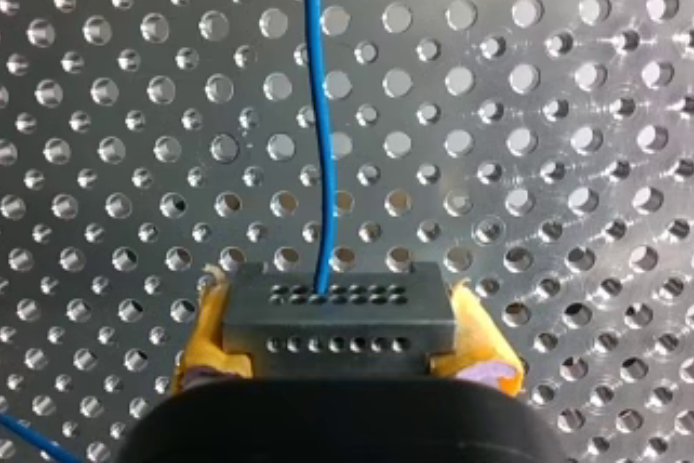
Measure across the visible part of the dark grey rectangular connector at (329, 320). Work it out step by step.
Real span ≈ 4.3 cm
Edge pixels: (223, 322), (452, 319)
Span in the image = √((452 − 223)² + (322 − 319)²) = 229 px
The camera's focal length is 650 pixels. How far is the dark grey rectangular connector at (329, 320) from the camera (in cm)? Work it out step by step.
Depth = focal length × real span / span in the image = 650 × 4.3 / 229 = 12.2 cm
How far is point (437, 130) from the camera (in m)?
0.216
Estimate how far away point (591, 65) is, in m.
0.206
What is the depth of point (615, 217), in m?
0.217
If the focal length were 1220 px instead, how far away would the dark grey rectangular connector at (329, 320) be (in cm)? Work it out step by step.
Depth = focal length × real span / span in the image = 1220 × 4.3 / 229 = 22.9 cm
